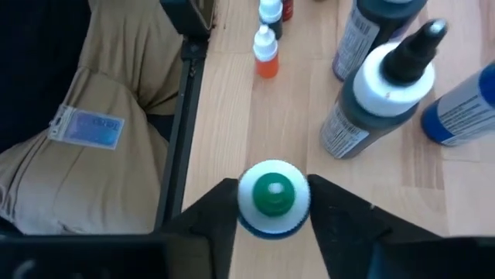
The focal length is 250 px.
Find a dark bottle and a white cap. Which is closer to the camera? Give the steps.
Dark bottle: at (385, 87), depth ≈ 9.5 cm
White cap: at (265, 46), depth ≈ 17.4 cm
Comparison: 9.5 < 17.4
Closer to the camera: dark bottle
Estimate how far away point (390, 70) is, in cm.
9.1
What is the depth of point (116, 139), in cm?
42.9
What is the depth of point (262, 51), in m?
0.178
